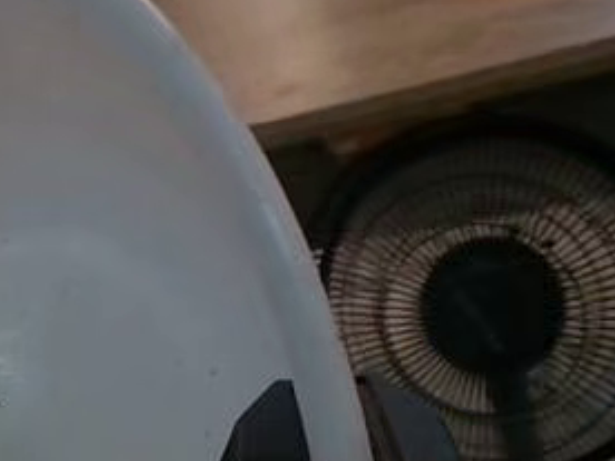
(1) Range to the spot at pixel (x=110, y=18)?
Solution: Maybe 3.2 inches.
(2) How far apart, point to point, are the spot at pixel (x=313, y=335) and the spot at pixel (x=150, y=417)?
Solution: It comes to 2.2 inches.
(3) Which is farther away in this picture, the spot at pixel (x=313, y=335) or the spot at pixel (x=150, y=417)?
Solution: The spot at pixel (x=150, y=417) is farther.
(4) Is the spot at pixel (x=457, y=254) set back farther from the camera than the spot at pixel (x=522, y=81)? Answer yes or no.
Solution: yes
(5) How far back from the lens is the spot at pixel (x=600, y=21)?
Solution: Estimated at 20.5 inches.
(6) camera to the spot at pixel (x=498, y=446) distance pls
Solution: About 29.4 inches.
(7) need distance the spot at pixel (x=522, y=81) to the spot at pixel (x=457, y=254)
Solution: It's about 10.4 inches.
